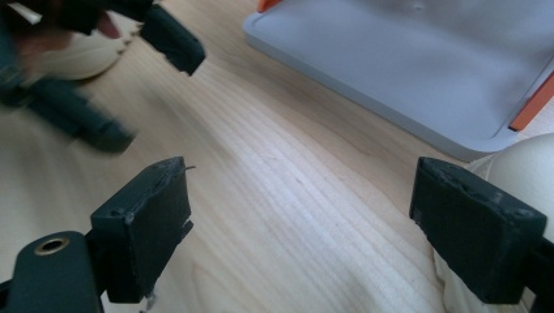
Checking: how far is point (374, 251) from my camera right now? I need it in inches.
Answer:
about 6.1 inches
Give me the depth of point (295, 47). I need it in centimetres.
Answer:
about 25.0 centimetres
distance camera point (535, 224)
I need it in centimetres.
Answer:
about 6.0 centimetres
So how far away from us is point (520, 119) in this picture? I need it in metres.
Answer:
about 0.171 metres
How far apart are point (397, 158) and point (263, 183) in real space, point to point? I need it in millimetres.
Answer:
about 90 millimetres
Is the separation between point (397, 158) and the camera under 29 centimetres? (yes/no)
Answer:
yes
